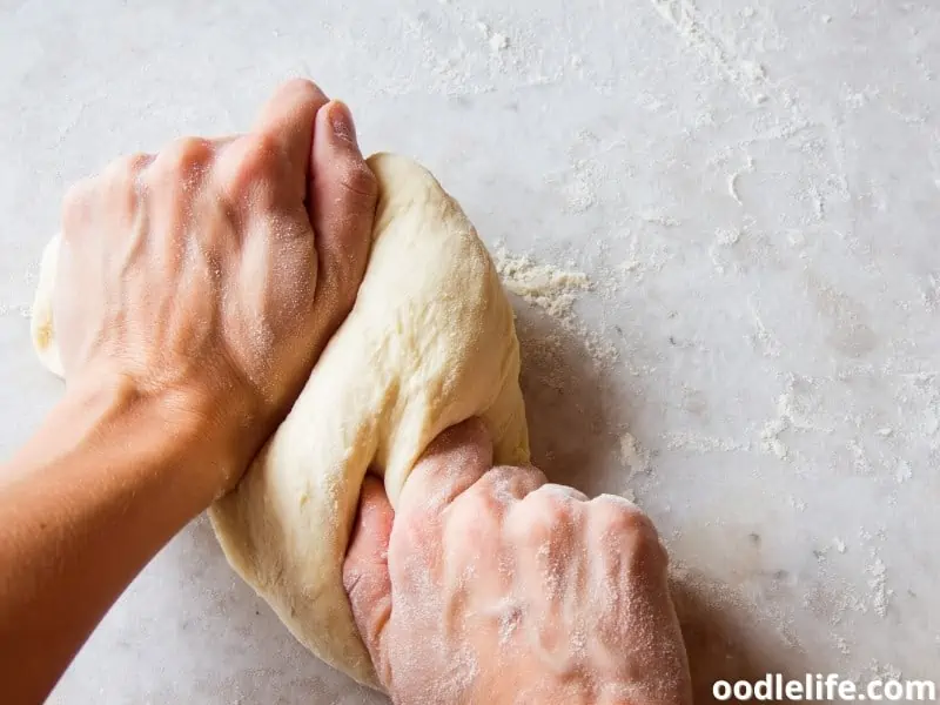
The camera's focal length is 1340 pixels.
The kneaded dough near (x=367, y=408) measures 15.5 centimetres across.
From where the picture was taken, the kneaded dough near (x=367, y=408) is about 48.0 centimetres away.
